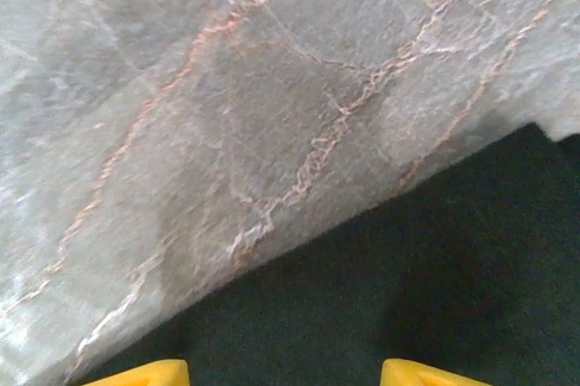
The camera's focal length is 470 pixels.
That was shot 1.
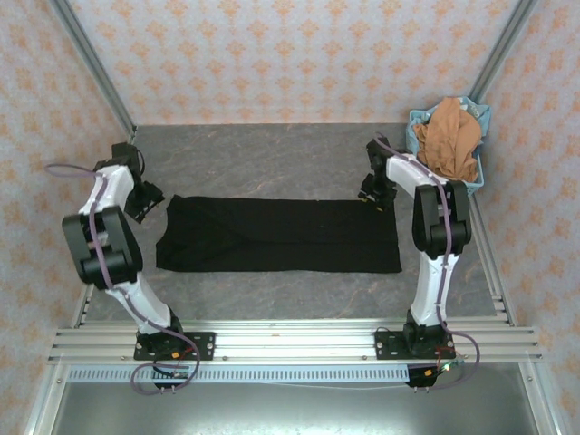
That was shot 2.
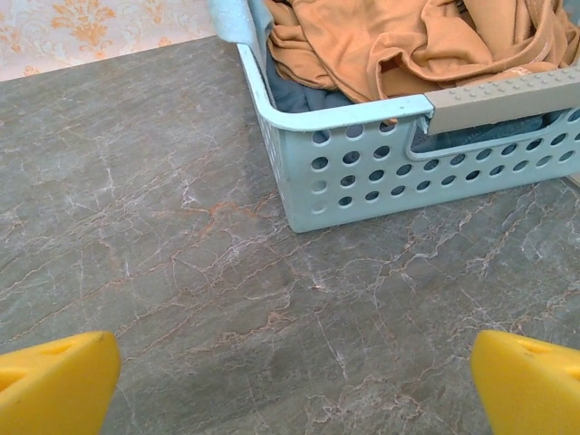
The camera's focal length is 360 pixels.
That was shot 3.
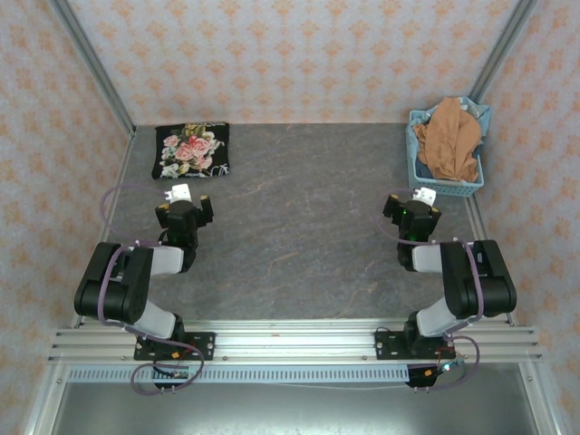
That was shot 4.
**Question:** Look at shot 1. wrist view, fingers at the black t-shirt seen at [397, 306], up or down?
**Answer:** up

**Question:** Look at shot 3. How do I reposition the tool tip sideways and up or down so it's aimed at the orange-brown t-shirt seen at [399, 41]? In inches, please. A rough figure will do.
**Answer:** 2 to the right and 3 up

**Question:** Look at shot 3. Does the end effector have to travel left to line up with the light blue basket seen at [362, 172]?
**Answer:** No

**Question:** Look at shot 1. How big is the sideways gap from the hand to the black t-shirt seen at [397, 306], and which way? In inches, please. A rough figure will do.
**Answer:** 1 to the right

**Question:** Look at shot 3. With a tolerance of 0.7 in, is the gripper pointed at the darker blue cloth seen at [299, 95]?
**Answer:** No

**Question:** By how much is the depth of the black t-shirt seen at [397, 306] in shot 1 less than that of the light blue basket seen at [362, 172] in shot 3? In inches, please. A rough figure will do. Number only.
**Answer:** 3

